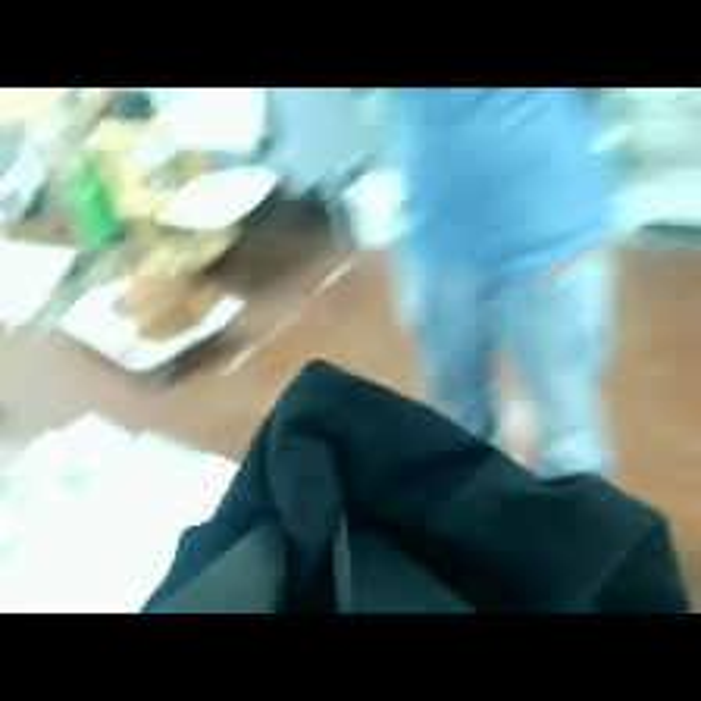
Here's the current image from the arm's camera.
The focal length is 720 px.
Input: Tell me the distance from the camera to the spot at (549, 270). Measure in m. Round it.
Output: 1.07 m
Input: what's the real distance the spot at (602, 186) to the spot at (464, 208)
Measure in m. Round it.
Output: 0.20 m
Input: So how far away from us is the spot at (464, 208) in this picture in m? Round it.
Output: 1.04 m
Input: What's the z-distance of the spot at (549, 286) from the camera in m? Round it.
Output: 1.08 m
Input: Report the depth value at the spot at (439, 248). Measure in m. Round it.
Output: 1.11 m
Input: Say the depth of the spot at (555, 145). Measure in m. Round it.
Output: 0.97 m
